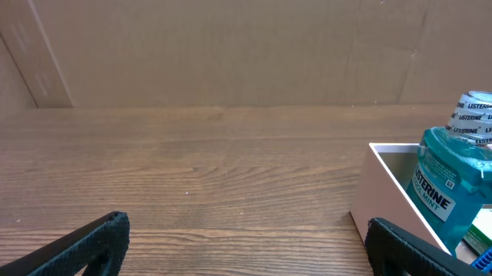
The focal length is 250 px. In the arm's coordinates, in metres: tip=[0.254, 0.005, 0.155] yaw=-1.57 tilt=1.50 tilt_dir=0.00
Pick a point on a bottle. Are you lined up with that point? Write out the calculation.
Bottle: pixel (450, 184)
Where the gripper would land, going straight down: below the picture
Gap right in the picture ≈ 0.167 m
Gap up in the picture ≈ 0.091 m
Picture right, in the arm's axes = (cos(yaw), sin(yaw)) = (cos(-1.57), sin(-1.57)) = (0.001, -1.000)
Picture up, in the arm's axes = (-sin(yaw), cos(yaw)) = (1.000, 0.001)
Move = gap right · picture right + gap up · picture up = 0.167 · (0.001, -1.000) + 0.091 · (1.000, 0.001) = (0.091, -0.167) m
Goal = tip + move = (0.254, 0.005) + (0.091, -0.167) = (0.345, -0.162) m
Distance to move = √(0.091² + (-0.167)²) = 0.190 m
Lined up (within 0.02 m)? 0.190 ≥ 0.02, so no
